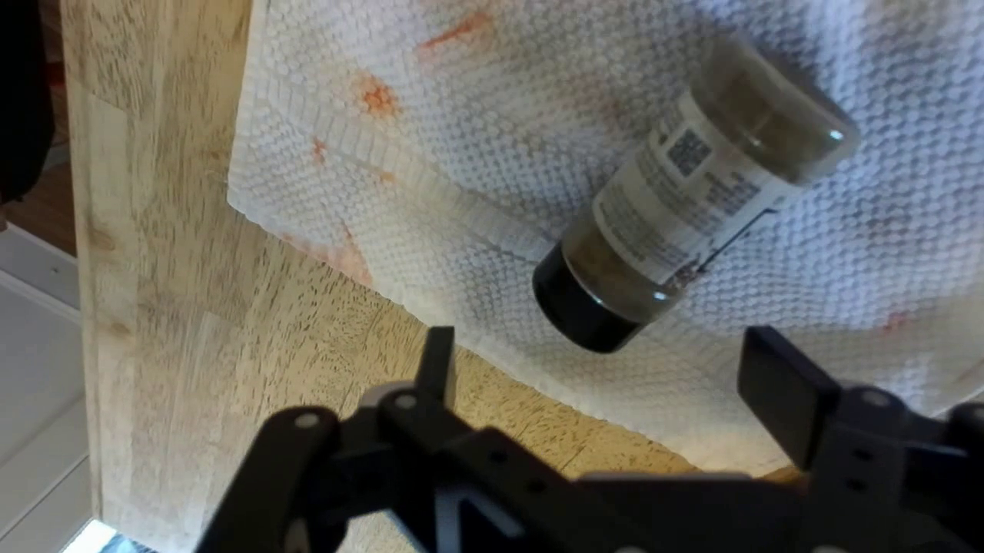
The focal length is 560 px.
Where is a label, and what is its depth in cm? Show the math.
Position in the image: (692, 190)
Opposite edges: (636, 270), (737, 149)
Size in pixels = √((737 - 636)² + (270 - 149)²) = 158 px
Physical size ≈ 4.6 cm
Distance from the camera = focal length × physical size / size in pixels = 560 × 4.6 / 158 = 16.3 cm
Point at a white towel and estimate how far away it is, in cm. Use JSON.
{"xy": [446, 116], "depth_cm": 20.9}
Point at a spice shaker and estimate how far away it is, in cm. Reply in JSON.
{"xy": [753, 135], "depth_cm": 14.9}
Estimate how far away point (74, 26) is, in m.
0.236
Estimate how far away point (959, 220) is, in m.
0.187
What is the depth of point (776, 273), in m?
0.214
